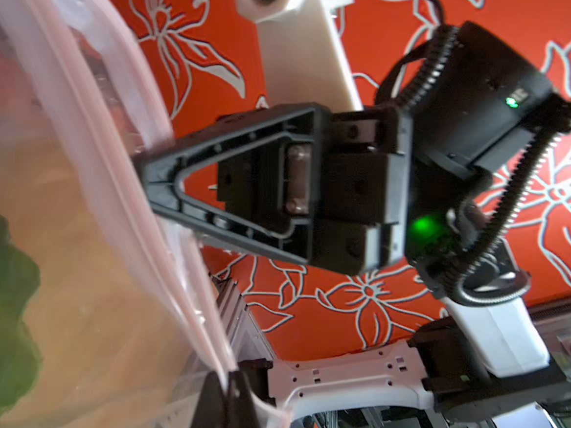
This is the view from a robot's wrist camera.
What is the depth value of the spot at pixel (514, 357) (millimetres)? approx. 348 mm
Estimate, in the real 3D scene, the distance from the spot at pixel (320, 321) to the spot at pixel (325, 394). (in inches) approx. 14.0 in
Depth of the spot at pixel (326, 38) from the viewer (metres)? approx. 0.163 m
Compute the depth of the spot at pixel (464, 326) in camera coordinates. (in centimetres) approx. 31.2 cm
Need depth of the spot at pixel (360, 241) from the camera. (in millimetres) approx. 153 mm
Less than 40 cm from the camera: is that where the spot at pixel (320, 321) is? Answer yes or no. no
